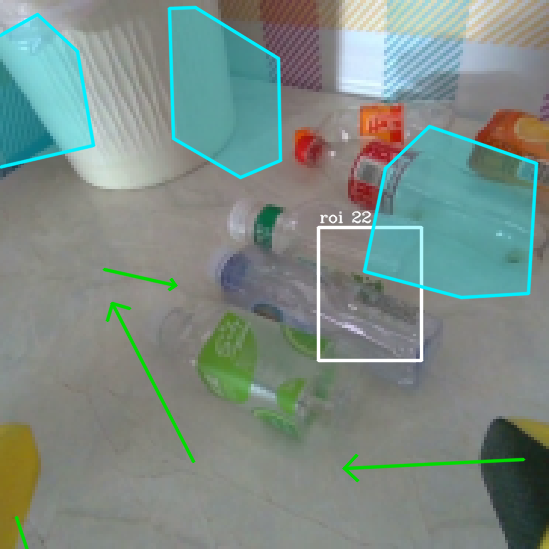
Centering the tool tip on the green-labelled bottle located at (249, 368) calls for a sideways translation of 0.4 centimeters to the left.
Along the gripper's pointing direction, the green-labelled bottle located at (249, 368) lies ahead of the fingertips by 15.3 centimeters.
